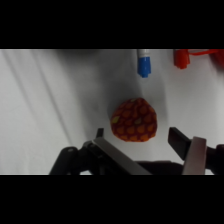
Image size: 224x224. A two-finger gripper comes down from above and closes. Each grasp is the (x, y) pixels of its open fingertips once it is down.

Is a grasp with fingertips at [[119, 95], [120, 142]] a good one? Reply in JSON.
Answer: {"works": true}

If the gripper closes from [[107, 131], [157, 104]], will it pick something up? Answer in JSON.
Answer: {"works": true}

